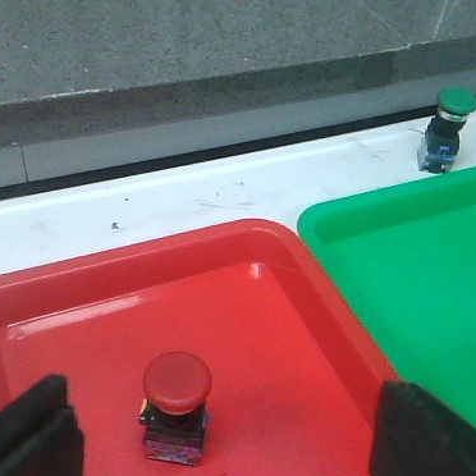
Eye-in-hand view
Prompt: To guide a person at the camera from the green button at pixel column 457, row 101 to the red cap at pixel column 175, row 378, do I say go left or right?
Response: left

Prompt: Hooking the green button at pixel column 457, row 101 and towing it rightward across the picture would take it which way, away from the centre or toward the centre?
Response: away from the centre

